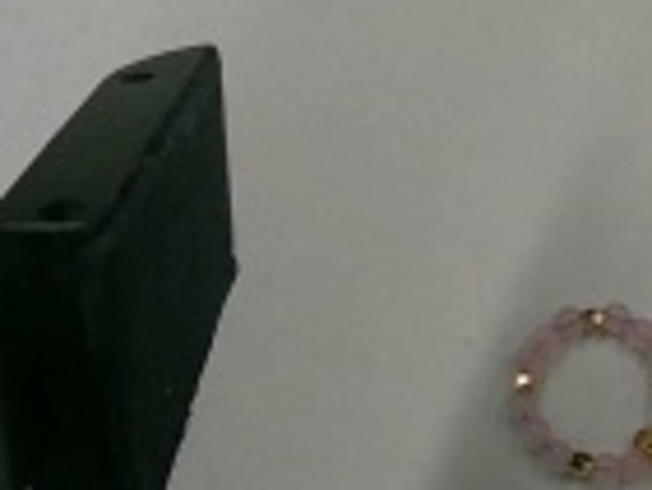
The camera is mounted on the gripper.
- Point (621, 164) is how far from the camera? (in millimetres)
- 166 mm
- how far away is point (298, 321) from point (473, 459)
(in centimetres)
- 3.5 cm
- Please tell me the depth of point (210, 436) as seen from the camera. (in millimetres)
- 157 mm
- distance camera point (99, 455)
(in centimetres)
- 8.2 cm
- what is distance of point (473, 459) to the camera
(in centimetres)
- 15.0 cm
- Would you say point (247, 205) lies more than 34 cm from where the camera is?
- No
